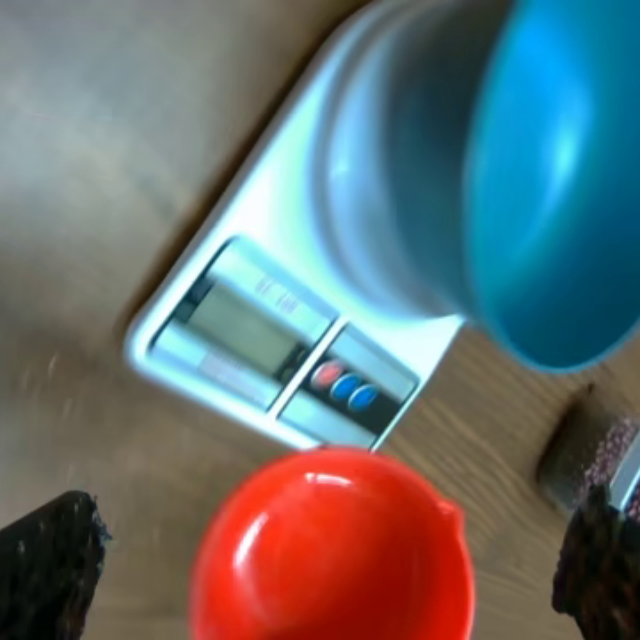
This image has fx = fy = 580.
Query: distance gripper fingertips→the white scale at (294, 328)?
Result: Approx. 16.0 centimeters
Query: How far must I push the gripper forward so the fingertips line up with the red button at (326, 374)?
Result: Approx. 16.2 centimeters
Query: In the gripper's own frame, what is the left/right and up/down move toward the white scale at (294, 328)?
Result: 2.0 centimeters to the left / 4.0 centimeters down
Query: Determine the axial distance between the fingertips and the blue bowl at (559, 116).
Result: Approx. 22.3 centimeters
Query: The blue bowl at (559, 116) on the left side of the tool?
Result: No
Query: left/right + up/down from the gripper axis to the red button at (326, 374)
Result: 0.7 centimeters to the left / 6.9 centimeters down
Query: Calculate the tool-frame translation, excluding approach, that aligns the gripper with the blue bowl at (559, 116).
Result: 10.5 centimeters to the right / 3.9 centimeters up
